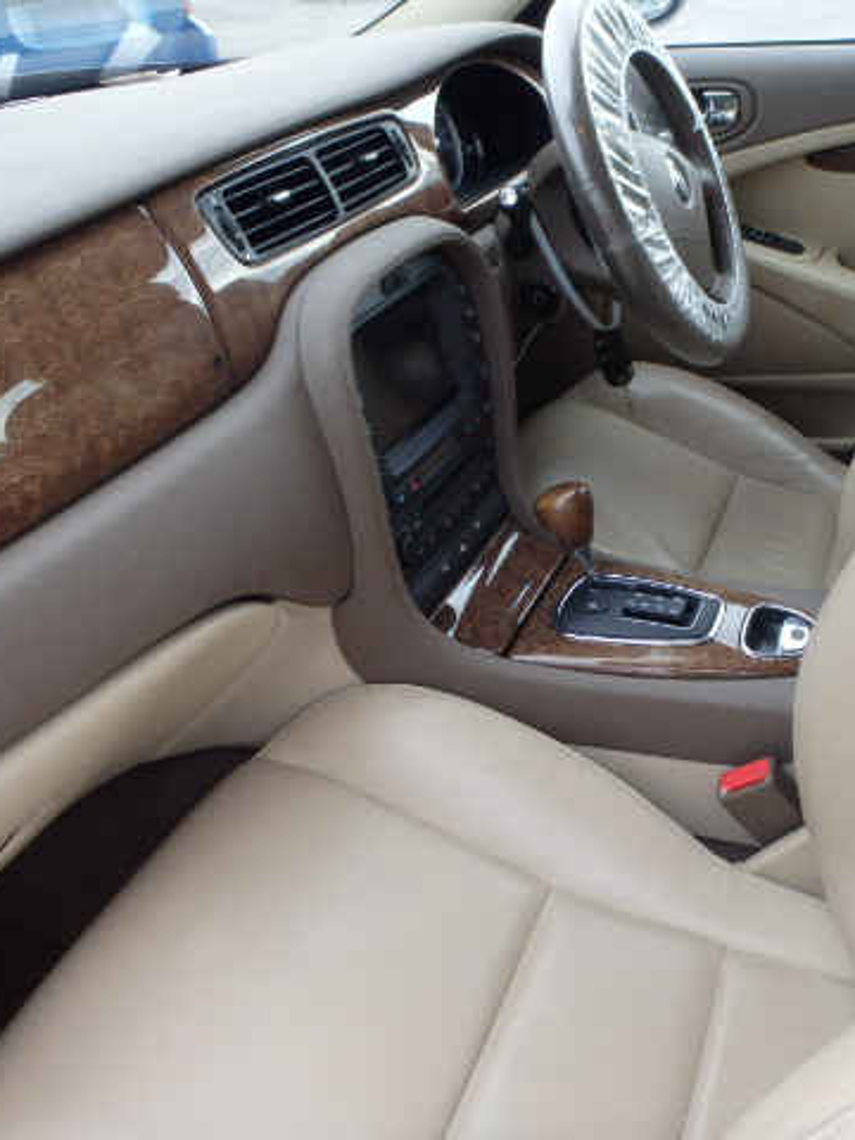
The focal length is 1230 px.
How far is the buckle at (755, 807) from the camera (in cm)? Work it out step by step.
Endpoints: (740, 764), (778, 840)
Physical size ≈ 6.3 cm
Size in the image = √((778 − 740)² + (840 − 764)²) = 85 px
Distance = focal length × physical size / size in the image = 1230 × 6.3 / 85 = 91.2 cm
